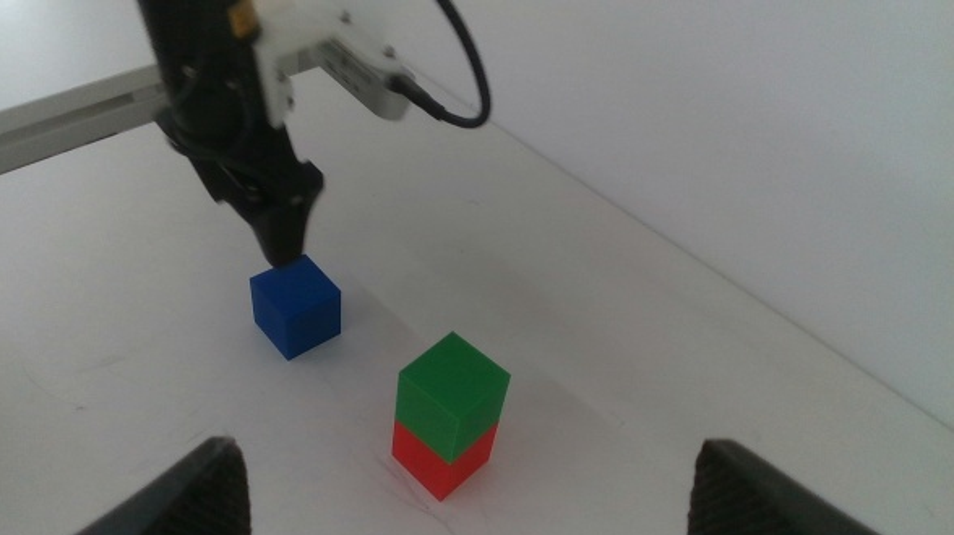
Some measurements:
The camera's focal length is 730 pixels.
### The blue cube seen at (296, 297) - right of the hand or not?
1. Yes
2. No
2

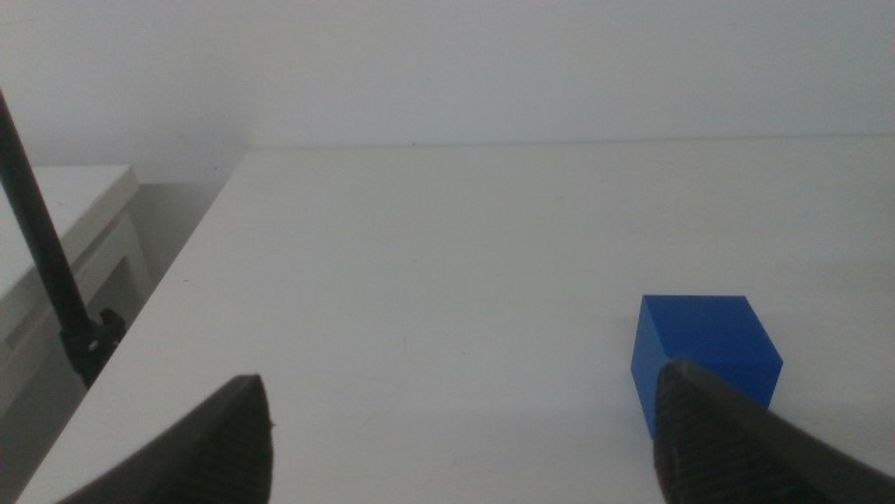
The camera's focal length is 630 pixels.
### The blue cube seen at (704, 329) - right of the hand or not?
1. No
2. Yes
2

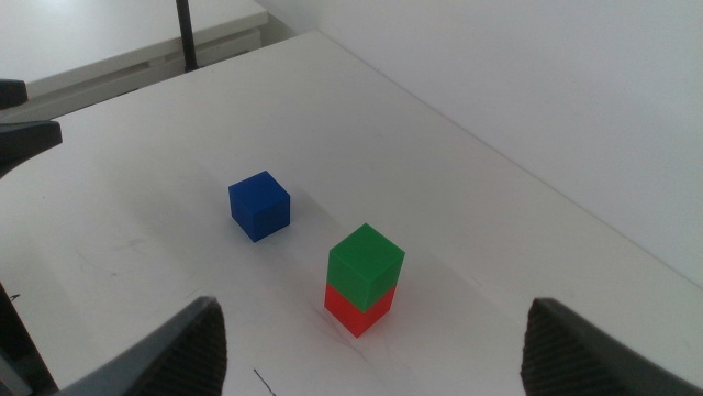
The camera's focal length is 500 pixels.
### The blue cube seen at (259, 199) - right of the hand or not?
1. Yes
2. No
2

